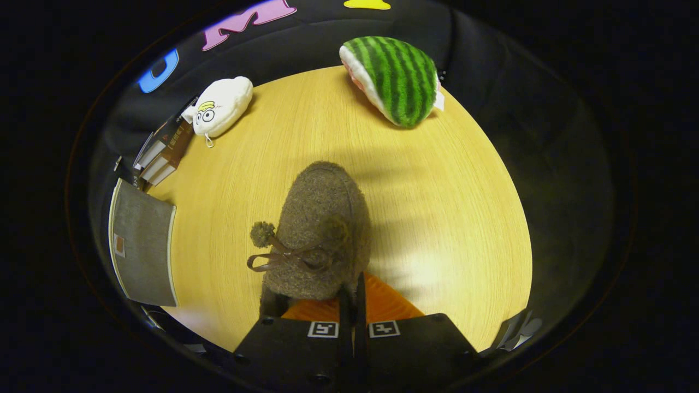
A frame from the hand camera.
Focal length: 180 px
Query: How far from the camera would you say the round wooden table near (437,180) is?
Result: 192 millimetres
Query: Ranking the fuzzy brown shoe near (319,218) and the watermelon-slice plush near (396,76) by distance from the camera, which comes out farther?
Result: the watermelon-slice plush
Query: Let me know the depth of pixel (421,116).
Result: 216 millimetres
Query: From the camera's point of view, is pixel (386,240) or pixel (244,146) farther away?
Result: pixel (244,146)
Query: What's the difference between how far pixel (321,127) is and how far pixel (223,234) is from the camera?
Result: 54 millimetres
Query: Figure out whether pixel (306,314) or pixel (483,146) is nearer the camera.
Result: pixel (306,314)
Query: How far from the fuzzy brown shoe near (319,218) is the round wooden table near (437,180)?
Result: 150 millimetres
Query: Now find how far the watermelon-slice plush near (396,76) is from pixel (321,127).
Result: 148 millimetres
